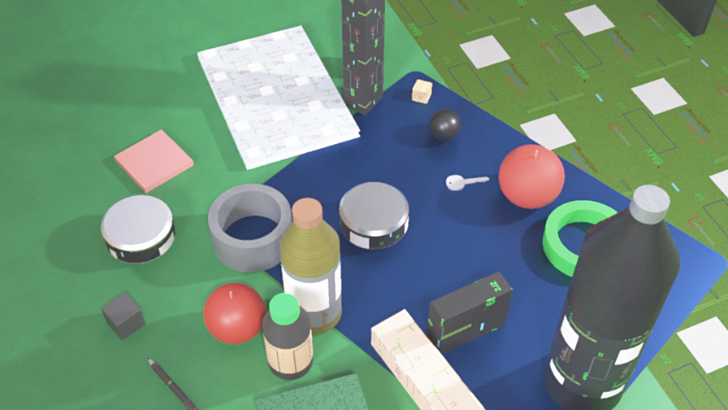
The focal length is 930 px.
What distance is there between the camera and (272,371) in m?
1.026

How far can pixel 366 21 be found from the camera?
115.4 centimetres

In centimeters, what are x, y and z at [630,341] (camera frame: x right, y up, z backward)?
(25.1, -12.9, -87.7)

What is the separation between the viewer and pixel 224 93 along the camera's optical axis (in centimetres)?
129.2

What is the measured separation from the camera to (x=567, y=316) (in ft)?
2.977

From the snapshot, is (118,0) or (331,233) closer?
(331,233)

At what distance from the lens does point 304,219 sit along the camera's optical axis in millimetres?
926

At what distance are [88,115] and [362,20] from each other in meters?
0.415

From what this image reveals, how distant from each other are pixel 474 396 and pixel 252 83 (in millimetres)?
569

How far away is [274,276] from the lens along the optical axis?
111.0cm

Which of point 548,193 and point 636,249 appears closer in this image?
point 636,249

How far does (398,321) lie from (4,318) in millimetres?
457

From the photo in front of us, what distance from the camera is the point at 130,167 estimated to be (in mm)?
1211

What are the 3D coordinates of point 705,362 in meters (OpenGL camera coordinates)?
(0.762, -0.351, -2.071)

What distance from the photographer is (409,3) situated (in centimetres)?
286.8

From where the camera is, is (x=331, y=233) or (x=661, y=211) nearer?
(x=661, y=211)

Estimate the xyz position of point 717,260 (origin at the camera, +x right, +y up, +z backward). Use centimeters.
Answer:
(42.9, -6.7, -112.5)

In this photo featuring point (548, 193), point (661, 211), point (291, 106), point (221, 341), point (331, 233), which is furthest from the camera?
point (291, 106)

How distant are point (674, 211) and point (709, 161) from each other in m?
0.212

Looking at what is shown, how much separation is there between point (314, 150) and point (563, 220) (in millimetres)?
339

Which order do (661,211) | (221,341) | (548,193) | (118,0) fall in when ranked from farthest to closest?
(118,0) → (548,193) → (221,341) → (661,211)

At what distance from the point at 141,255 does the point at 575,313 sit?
519mm

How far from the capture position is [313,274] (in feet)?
3.174
